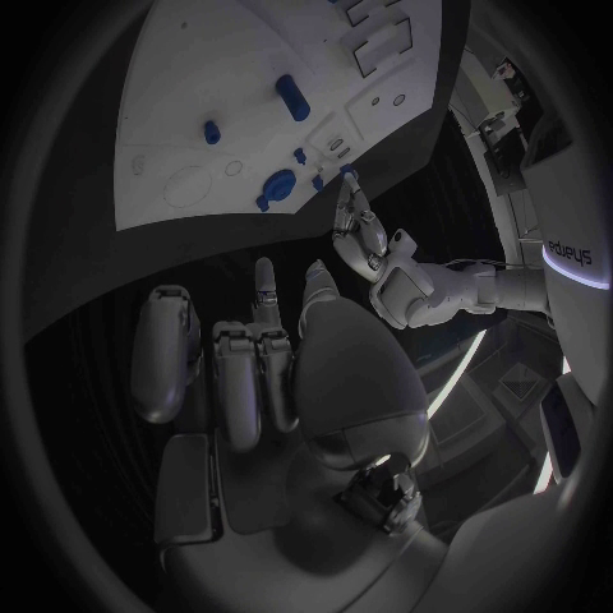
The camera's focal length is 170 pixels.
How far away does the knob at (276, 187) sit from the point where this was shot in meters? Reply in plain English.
The camera depth at the knob at (276, 187) is 0.258 metres.
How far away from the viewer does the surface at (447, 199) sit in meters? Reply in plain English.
In camera coordinates, the surface at (447, 199) has a depth of 1.015 metres.
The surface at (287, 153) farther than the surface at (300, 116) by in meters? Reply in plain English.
How much farther the surface at (287, 153) is than the surface at (300, 116) from the camera: 0.107 metres.
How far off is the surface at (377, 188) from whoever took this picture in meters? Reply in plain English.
The z-distance from the camera to the surface at (377, 188) is 0.570 metres.
